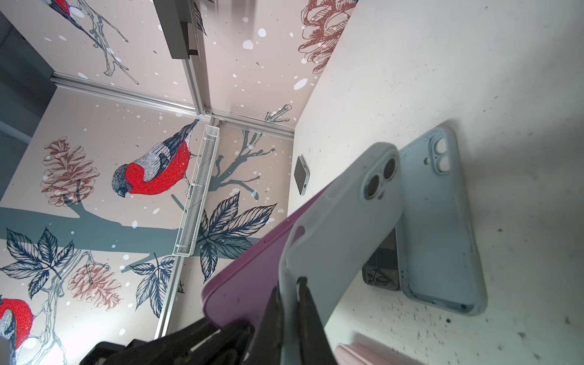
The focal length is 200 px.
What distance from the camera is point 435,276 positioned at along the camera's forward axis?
18.4 cm

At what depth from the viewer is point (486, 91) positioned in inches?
6.62

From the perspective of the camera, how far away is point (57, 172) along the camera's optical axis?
0.71 meters

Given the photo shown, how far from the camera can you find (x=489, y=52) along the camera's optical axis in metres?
0.17

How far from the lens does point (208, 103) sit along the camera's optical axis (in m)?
0.86

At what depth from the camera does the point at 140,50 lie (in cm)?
65.8

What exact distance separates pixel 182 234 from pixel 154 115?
0.49 meters

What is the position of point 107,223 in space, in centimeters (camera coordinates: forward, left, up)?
(71.2, 63.8, -14.5)

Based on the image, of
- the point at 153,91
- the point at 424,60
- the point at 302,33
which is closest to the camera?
the point at 424,60

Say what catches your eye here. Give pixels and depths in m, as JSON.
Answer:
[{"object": "spare case", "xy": [443, 221], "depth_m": 0.184}, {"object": "grey case", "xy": [341, 227], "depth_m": 0.120}]

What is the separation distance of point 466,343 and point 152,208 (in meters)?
0.89

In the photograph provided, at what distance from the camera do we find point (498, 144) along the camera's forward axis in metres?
0.15

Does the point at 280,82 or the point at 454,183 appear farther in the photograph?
the point at 280,82

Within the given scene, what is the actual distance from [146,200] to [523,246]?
3.060 feet

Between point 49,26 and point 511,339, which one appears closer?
point 511,339

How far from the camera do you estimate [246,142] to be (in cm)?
92.2

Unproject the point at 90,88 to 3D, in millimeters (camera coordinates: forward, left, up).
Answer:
(793, 776, 327)

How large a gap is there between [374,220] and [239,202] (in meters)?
0.75
